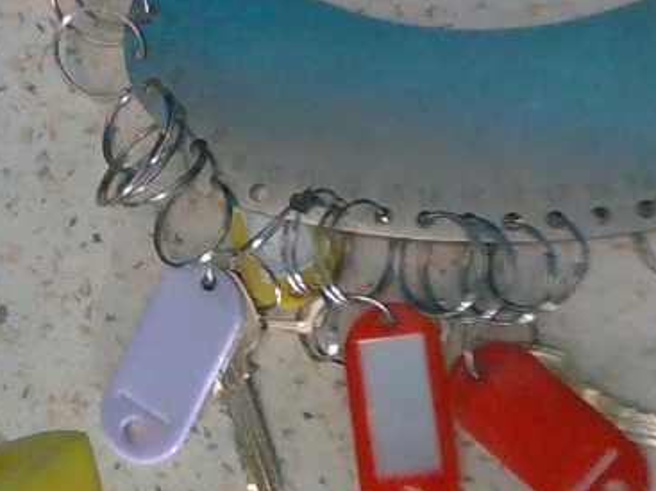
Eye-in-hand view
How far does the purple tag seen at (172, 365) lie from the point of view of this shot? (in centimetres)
16.7
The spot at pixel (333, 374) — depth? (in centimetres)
16.2
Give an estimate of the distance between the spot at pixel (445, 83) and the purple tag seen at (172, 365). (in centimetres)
9.1
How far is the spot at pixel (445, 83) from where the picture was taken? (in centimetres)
16.0
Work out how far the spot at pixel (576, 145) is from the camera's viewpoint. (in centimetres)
15.4
